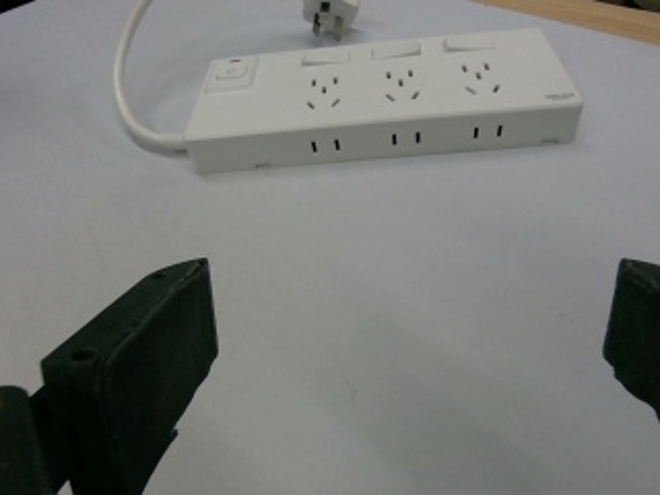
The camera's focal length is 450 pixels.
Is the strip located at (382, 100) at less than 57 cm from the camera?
Yes.

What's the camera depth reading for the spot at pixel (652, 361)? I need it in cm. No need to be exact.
8

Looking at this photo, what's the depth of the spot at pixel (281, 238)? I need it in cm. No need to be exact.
22

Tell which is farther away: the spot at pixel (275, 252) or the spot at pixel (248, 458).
spot at pixel (275, 252)

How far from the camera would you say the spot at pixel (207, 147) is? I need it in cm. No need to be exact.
25

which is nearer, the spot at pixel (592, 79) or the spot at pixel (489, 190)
spot at pixel (489, 190)

